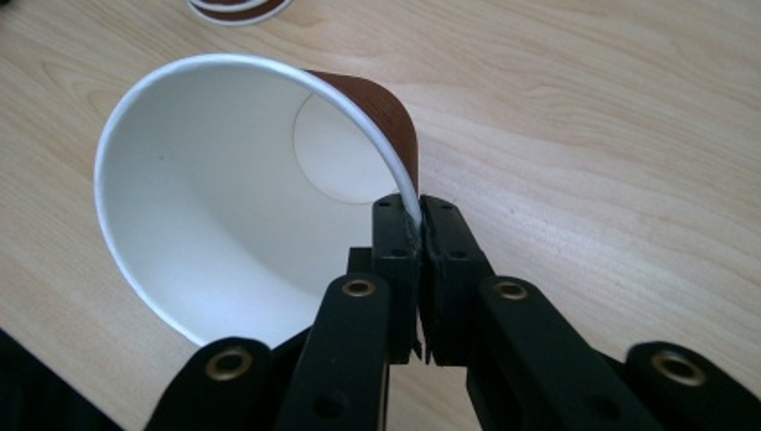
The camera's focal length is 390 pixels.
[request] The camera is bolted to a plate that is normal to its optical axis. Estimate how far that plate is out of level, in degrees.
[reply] 17
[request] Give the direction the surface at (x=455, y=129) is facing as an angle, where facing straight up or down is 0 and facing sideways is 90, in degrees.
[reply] 0
